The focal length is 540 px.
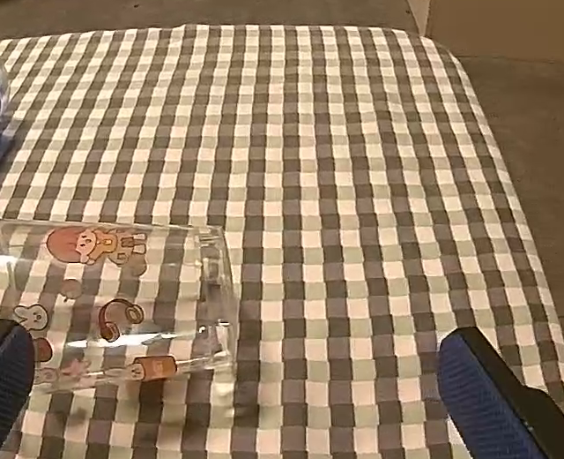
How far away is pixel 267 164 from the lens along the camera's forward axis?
300 mm

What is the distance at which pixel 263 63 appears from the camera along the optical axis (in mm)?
364

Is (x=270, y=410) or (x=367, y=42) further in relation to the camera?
(x=367, y=42)

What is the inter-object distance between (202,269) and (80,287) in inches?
1.68

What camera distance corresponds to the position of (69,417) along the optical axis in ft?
0.66

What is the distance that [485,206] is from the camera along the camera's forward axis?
0.28 metres

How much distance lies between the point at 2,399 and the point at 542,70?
1486 millimetres

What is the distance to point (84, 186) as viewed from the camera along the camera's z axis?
0.947ft

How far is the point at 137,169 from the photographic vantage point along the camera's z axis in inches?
11.68

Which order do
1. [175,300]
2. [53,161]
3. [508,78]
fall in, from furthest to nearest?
[508,78] > [53,161] > [175,300]

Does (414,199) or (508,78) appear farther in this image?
(508,78)

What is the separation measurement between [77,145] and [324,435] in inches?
8.69

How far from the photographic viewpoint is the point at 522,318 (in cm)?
23.4

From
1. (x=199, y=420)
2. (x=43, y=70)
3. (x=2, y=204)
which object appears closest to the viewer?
(x=199, y=420)

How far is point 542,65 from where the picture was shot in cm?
130.4

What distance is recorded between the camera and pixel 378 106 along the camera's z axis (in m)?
0.33

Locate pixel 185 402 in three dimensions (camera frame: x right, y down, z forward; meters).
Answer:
(-0.038, 0.070, 0.209)

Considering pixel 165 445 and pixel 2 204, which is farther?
pixel 2 204

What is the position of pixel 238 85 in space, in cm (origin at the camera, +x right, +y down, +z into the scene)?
(-2.8, -9.5, 34.9)

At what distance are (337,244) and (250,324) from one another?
0.195ft

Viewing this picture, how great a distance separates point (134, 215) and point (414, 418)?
16.9cm

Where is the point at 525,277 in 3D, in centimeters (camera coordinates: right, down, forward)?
(12.0, 2.5, 24.8)

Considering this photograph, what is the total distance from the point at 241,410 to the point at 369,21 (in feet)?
4.67
